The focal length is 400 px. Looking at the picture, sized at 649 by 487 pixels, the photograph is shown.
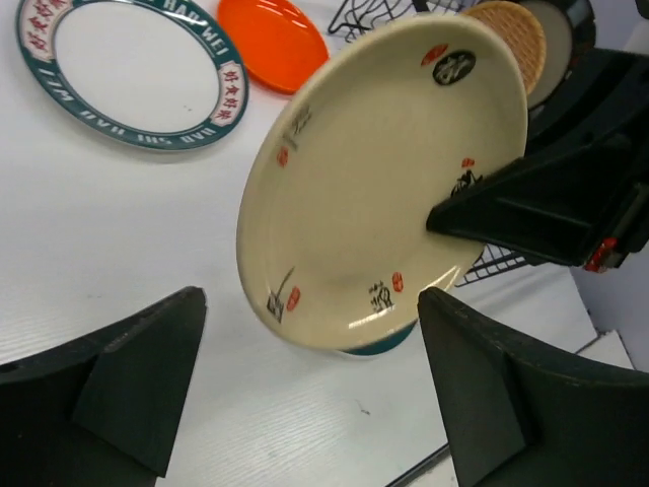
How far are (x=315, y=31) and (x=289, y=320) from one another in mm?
478

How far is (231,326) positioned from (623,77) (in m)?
0.318

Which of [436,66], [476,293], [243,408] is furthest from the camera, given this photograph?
[476,293]

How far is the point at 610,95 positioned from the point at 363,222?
0.418ft

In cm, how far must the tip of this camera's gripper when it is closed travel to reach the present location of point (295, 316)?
2.7

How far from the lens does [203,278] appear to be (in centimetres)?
35.3

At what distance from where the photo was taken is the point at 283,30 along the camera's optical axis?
0.503m

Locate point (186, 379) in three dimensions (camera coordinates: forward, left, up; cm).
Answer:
(12.8, 4.6, -4.2)

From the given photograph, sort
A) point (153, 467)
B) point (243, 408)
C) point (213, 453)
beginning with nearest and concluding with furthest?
1. point (153, 467)
2. point (213, 453)
3. point (243, 408)

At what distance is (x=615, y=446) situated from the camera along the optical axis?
0.178 ft

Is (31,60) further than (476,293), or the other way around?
(476,293)

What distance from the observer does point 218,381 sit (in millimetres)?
331

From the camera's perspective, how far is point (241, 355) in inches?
13.72

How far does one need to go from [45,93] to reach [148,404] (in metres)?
0.342

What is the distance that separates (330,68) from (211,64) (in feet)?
1.183

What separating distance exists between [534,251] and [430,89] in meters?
0.106

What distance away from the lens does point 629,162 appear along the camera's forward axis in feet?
0.584

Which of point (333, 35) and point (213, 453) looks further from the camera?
point (333, 35)

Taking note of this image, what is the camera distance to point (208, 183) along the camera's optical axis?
0.385 m

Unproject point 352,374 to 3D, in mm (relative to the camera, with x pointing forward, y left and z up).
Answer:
(403, -26, -128)

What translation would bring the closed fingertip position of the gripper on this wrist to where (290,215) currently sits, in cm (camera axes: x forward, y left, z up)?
(0.5, 0.8, 2.9)

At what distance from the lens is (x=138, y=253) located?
1.081 feet

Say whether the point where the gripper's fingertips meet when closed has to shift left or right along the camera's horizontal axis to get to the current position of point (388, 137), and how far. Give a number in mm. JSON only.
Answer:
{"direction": "right", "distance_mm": 32}

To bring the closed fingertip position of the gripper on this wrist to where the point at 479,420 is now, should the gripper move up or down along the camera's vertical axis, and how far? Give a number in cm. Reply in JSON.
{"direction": "down", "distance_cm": 2.5}

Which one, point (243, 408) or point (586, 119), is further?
point (243, 408)

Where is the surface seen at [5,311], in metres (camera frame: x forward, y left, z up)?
(0.271, 0.222, -0.043)

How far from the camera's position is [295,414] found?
35.8 centimetres
